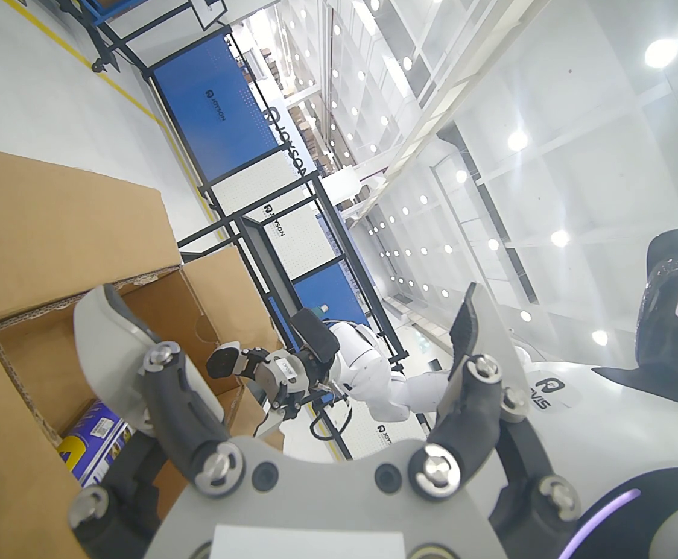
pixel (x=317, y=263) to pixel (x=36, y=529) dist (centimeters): 316.1
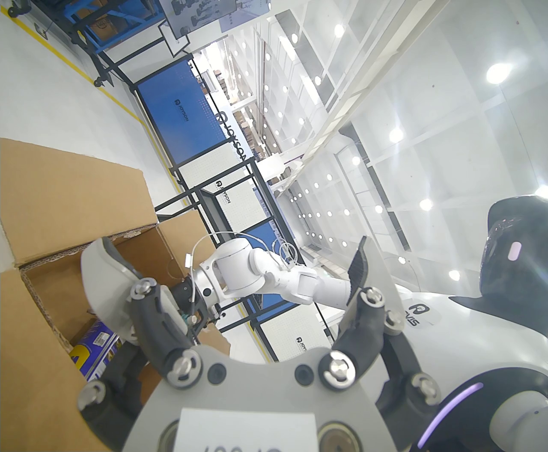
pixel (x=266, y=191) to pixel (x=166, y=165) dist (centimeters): 260.4
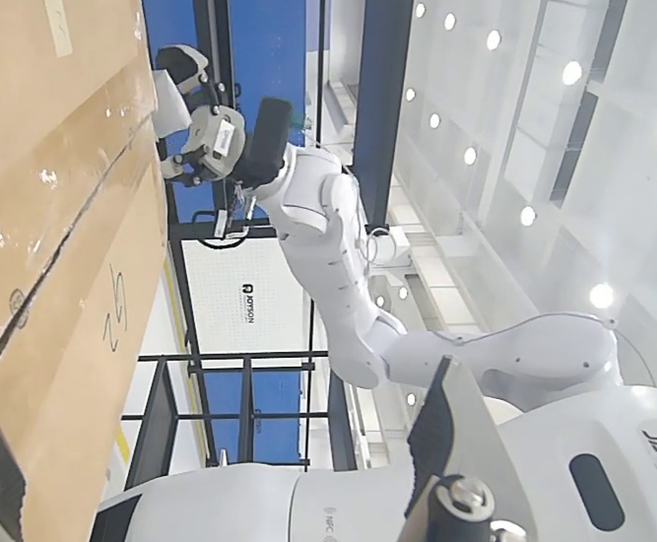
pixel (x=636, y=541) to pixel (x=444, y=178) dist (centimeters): 626.4
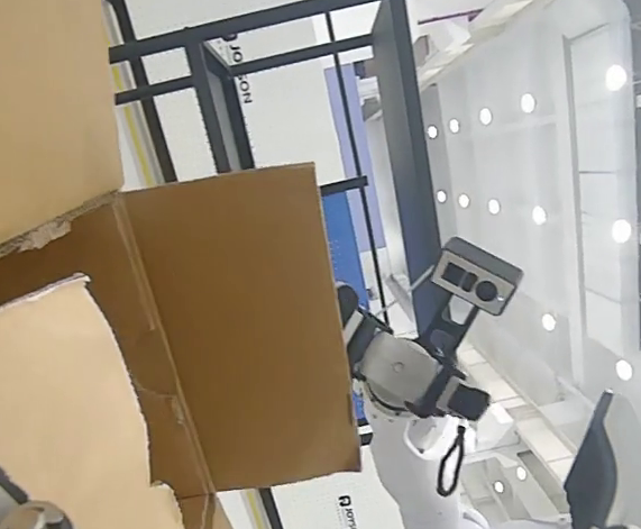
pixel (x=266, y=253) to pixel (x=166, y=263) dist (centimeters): 6.5
